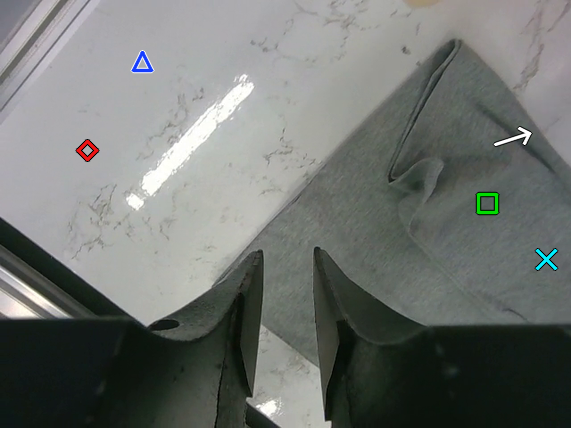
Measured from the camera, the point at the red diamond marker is 0.274 meters away.
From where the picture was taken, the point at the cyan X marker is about 0.324 meters away.
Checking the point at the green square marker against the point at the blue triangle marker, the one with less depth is the point at the blue triangle marker.
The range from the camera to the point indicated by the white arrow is 0.278 meters.
